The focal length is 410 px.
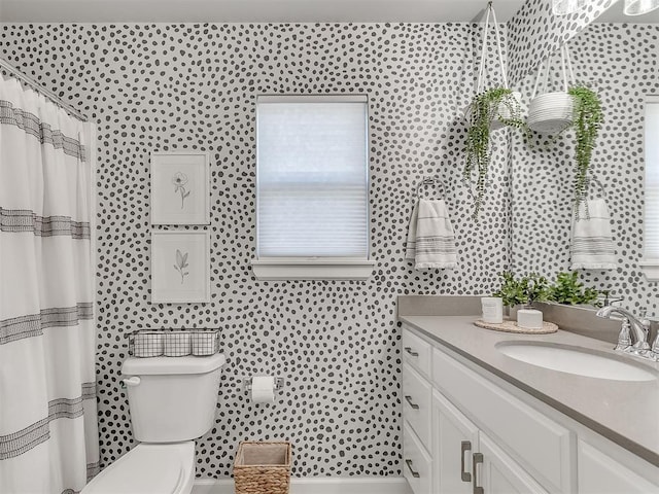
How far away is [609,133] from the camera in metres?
1.59

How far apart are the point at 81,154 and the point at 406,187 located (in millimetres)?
1713

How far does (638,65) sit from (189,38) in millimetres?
2124

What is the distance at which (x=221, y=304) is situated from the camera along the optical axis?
2.29m

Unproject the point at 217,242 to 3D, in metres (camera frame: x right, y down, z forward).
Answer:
(-0.62, -0.03, 2.29)

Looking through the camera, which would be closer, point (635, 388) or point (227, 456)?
point (635, 388)

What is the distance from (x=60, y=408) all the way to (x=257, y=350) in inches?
37.2

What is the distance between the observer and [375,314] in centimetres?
232

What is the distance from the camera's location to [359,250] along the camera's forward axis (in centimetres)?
229

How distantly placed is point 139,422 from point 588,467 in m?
1.94

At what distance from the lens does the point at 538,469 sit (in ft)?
3.33

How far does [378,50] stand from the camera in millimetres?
2346

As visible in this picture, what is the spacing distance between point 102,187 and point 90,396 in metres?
1.11

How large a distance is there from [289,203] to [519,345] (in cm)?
132

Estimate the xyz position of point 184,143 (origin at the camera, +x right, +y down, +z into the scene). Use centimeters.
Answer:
(-81, -58, 230)

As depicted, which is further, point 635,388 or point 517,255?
point 517,255

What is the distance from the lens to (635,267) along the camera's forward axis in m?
1.46

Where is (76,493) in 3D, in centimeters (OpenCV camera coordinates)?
(-118, 115, 194)

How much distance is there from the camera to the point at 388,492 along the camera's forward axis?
228cm

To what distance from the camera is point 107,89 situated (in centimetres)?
231
